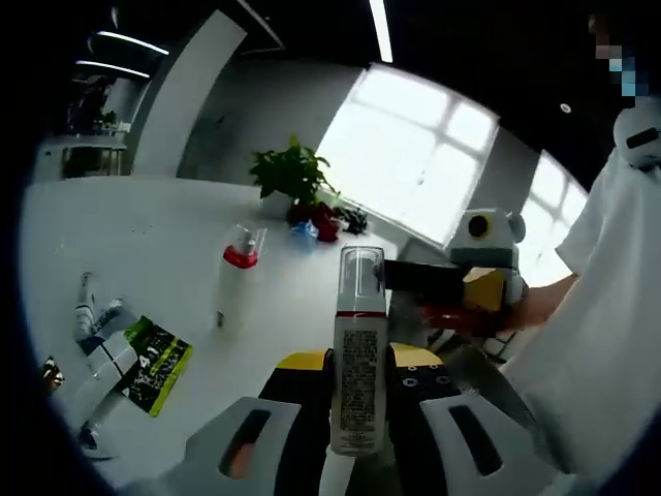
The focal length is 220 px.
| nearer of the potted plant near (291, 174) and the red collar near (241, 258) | the red collar |
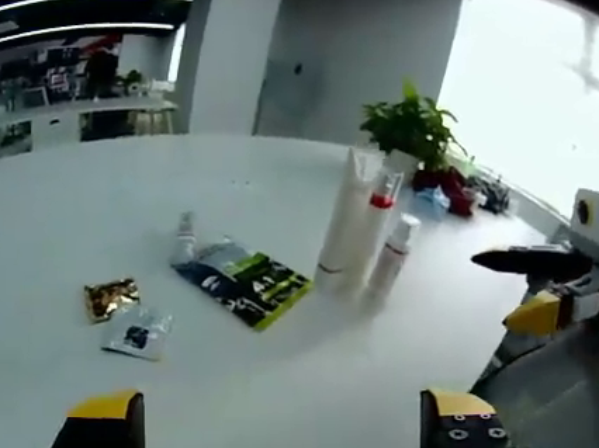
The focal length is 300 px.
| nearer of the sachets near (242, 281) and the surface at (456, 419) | the surface at (456, 419) |
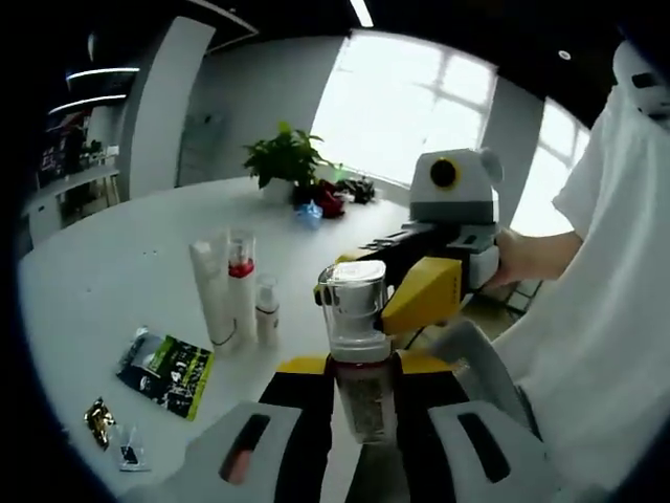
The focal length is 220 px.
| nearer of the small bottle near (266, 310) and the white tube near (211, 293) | the white tube |
